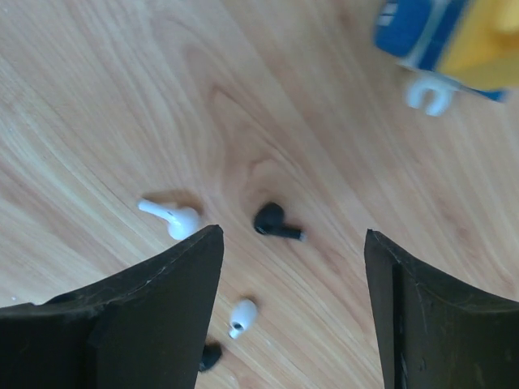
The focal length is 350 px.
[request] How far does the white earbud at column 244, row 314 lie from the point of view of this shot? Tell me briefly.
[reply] 20.5 centimeters from the camera.
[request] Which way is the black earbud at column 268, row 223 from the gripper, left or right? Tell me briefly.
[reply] Left, as far as I can tell.
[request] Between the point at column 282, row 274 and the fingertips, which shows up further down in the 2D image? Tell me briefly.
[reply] The point at column 282, row 274 is further down in the 2D image.
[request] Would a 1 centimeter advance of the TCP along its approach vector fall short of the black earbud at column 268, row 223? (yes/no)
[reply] yes
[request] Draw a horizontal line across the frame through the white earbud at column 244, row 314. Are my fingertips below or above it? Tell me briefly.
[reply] The fingertips appear above the white earbud at column 244, row 314 in the frame.
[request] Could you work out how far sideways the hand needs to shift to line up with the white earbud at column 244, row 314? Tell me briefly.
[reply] 3.1 centimeters left, roughly.
